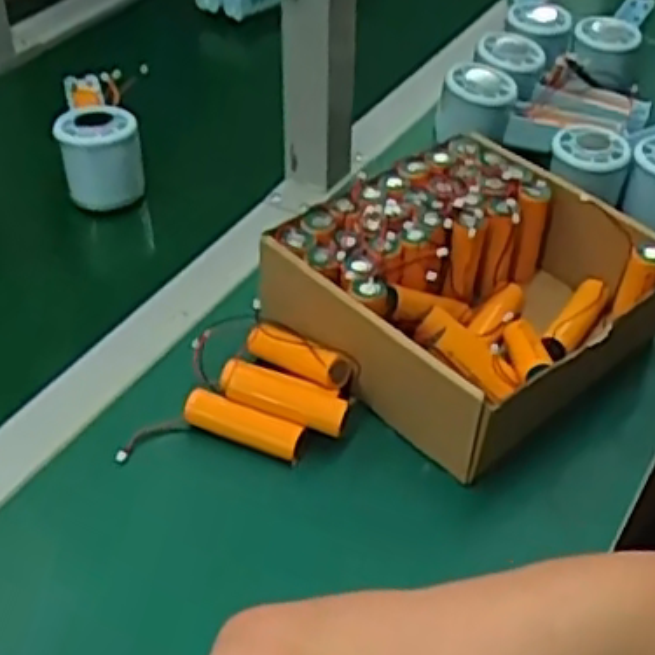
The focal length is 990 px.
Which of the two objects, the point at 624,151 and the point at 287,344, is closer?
the point at 287,344

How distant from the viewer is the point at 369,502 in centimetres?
55.8

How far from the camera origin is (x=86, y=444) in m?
0.569

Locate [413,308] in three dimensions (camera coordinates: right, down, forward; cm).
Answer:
(5.2, -1.1, 59.7)

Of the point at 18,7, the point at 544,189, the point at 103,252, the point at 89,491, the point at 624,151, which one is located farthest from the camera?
the point at 18,7

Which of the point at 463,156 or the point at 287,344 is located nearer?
the point at 287,344

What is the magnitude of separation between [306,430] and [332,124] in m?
0.259

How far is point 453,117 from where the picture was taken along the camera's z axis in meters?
0.795

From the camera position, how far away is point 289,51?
698 millimetres

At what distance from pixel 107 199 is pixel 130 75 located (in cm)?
10.9

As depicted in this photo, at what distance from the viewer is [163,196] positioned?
31.16 inches

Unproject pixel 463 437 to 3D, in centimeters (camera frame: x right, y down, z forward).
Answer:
(7.5, 6.0, 53.8)

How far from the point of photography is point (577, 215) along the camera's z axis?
61.7cm

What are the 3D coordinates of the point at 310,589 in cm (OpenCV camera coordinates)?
(-1.0, 14.7, 54.9)

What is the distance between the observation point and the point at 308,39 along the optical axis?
0.677 metres

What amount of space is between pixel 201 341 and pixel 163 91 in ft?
0.909

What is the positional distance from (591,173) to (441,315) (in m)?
0.194

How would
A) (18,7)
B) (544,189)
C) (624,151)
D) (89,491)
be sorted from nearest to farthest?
1. (89,491)
2. (544,189)
3. (624,151)
4. (18,7)

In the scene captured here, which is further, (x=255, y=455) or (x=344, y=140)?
(x=344, y=140)

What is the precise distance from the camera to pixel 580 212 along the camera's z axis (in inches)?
24.16

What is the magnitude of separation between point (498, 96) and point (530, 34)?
0.347 ft

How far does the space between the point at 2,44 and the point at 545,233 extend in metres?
0.513

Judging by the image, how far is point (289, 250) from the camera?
0.583m
